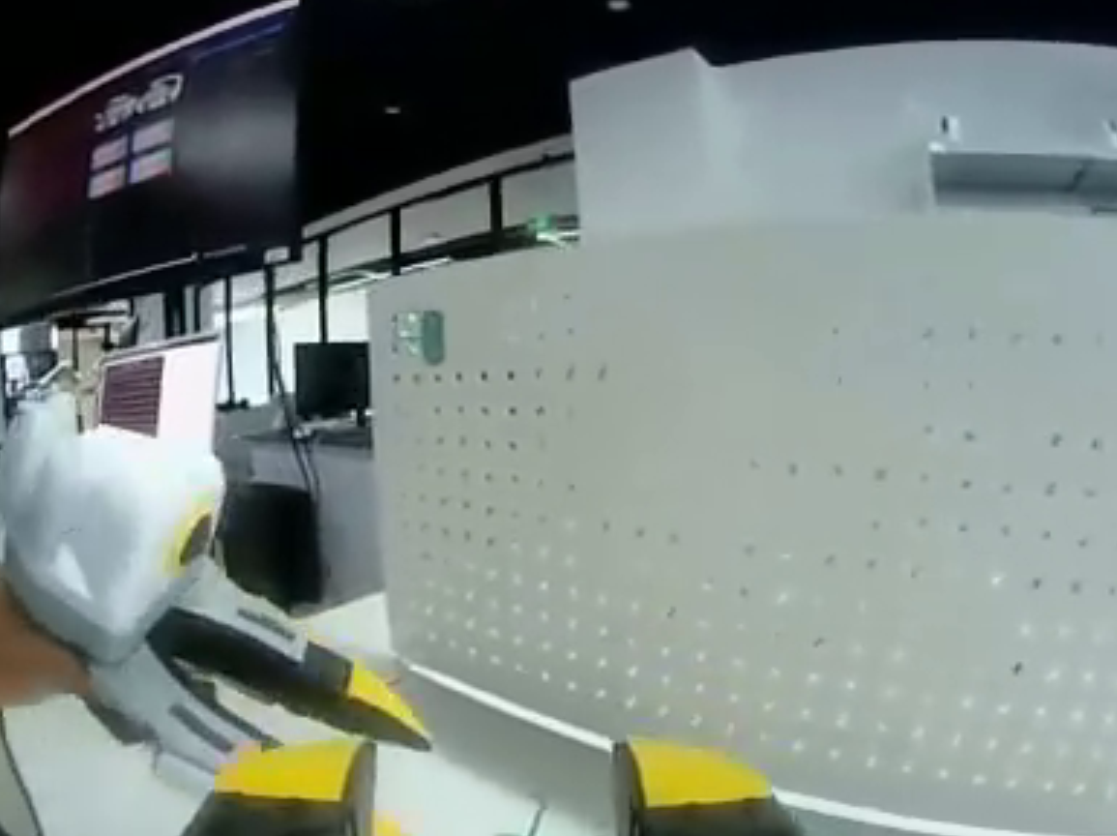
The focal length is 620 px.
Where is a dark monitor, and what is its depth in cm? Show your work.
Location: (326, 367)
Opposite edges: (330, 343), (330, 416)
Apparent size = 416 - 343 = 73 px
True size ≈ 36.8 cm
Distance = focal length * true size / apparent size = 620 * 36.8 / 73 = 312.5 cm
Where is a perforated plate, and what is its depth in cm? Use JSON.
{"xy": [900, 512], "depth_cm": 27.5}
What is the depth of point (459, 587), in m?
0.51
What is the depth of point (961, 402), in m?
0.24
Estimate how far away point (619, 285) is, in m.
0.37
